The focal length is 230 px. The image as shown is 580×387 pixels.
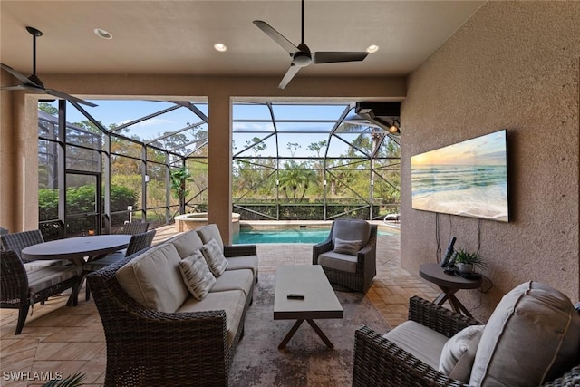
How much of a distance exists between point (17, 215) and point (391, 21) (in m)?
6.17

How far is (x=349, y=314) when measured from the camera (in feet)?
8.80

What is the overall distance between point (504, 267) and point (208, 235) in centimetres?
321

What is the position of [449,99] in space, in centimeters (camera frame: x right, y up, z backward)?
(205, 122, -298)

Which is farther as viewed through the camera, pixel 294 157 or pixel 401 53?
pixel 294 157

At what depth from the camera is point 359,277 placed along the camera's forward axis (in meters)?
3.21

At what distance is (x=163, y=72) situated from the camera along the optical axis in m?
3.90

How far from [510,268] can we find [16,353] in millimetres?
4576

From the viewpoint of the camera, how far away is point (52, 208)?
4.52 metres

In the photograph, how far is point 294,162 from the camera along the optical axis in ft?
32.8

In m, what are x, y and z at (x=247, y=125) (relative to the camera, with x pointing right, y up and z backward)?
(-1.45, 2.34, -7.96)

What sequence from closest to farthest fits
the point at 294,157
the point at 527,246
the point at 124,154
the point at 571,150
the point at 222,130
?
the point at 571,150 < the point at 527,246 < the point at 222,130 < the point at 124,154 < the point at 294,157

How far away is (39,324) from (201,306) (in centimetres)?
209

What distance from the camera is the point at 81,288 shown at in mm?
3311

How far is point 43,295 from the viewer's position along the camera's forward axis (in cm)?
247

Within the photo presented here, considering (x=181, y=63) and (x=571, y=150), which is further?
(x=181, y=63)

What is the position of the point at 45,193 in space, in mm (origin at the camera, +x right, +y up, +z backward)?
(-4670, 0, -4414)

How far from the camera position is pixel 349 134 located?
908 cm

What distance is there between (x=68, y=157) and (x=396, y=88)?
21.8 ft

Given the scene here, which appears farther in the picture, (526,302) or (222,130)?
(222,130)

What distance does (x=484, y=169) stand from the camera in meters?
2.39

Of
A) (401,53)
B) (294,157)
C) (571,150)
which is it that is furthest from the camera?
(294,157)

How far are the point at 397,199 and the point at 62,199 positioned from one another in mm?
10733
